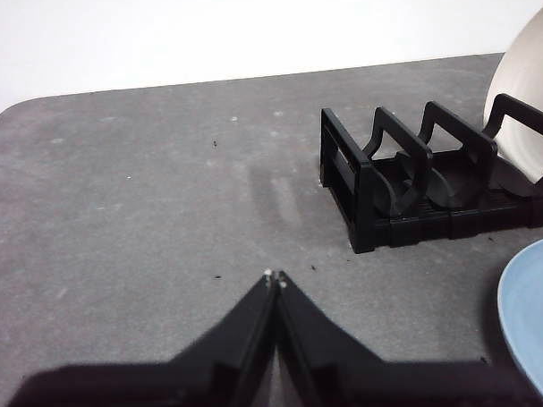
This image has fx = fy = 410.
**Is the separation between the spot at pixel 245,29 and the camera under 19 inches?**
no

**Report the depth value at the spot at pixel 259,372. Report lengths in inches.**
3.8

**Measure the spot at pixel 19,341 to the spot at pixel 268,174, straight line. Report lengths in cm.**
26.1

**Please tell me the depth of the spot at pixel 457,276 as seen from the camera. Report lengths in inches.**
11.5

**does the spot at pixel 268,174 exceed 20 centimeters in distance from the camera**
yes

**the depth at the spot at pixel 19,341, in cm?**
27.1

